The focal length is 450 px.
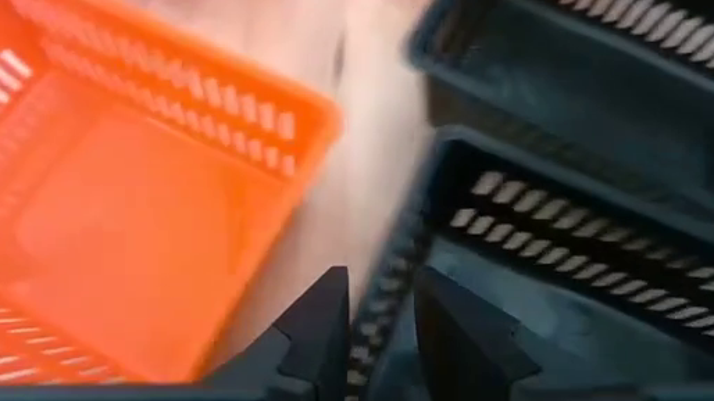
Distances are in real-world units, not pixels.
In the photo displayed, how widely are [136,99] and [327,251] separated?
110 mm

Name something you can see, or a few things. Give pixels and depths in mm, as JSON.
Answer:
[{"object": "orange basket", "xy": [113, 200], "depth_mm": 184}]

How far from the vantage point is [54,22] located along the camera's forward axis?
0.178 m

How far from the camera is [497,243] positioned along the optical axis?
0.558 ft

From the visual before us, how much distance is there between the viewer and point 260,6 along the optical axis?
0.730 ft

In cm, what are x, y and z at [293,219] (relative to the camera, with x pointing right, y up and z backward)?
(-2.6, -0.8, -18.4)

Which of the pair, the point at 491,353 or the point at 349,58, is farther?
the point at 349,58

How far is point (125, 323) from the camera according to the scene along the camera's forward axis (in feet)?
0.546

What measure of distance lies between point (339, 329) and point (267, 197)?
116 millimetres

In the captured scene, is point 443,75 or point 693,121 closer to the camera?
point 443,75

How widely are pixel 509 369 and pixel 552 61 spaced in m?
0.195

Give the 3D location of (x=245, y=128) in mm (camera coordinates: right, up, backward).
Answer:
(-43, 28, -173)

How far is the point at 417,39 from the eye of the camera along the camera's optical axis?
155 millimetres

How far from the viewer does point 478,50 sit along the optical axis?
218 millimetres

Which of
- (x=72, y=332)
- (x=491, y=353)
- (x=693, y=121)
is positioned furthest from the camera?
(x=693, y=121)

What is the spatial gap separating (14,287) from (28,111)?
81mm

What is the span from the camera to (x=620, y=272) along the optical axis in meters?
0.155

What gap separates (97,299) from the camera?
0.169 meters
